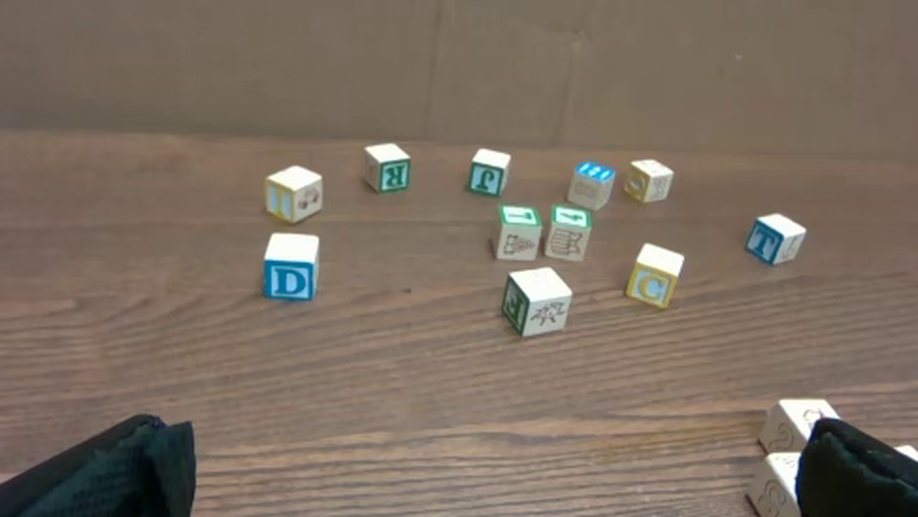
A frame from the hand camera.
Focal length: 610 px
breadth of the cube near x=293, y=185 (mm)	40
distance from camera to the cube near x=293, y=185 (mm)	447
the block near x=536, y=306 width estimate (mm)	45
